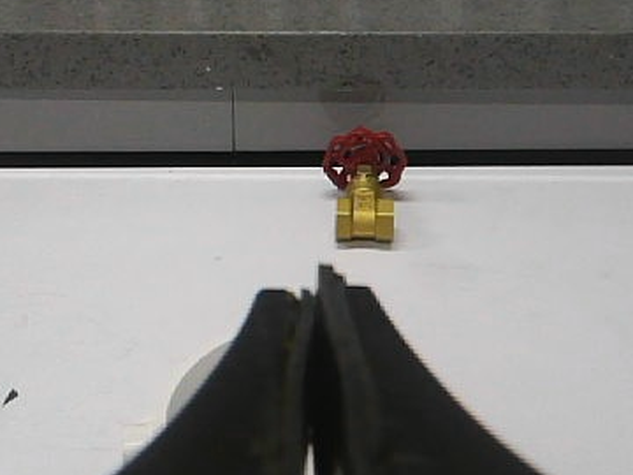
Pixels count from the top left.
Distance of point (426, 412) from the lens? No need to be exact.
roughly 88 mm
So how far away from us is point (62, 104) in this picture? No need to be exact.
roughly 575 mm
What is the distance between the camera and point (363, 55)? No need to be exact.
roughly 545 mm
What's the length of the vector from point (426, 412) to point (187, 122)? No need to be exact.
roughly 514 mm
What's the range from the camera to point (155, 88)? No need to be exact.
roughly 558 mm
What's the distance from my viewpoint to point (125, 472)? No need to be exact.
roughly 76 mm
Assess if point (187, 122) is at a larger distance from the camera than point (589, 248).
yes
